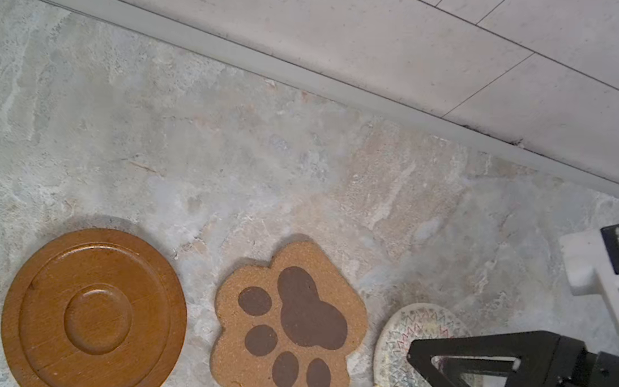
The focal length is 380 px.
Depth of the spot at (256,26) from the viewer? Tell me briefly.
In this image, the depth of the spot at (256,26) is roughly 33.3 cm.
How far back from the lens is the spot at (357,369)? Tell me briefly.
The distance between the lens and the spot at (357,369) is 29.4 cm.
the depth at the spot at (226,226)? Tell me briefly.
The spot at (226,226) lies at roughly 27.5 cm from the camera.
